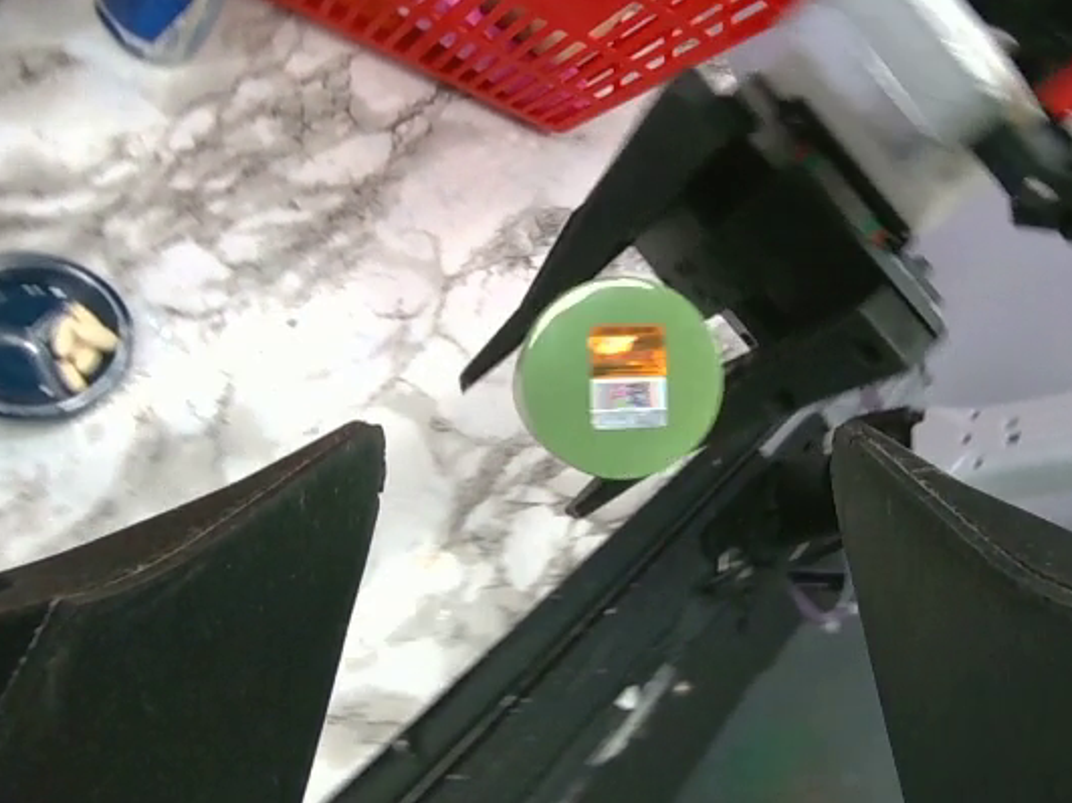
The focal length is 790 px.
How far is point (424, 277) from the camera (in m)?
0.492
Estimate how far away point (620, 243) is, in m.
0.225
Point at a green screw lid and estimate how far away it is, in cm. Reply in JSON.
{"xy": [618, 388], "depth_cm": 18.6}
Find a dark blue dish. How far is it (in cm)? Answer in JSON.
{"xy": [35, 287], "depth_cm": 34.4}
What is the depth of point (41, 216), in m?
0.363
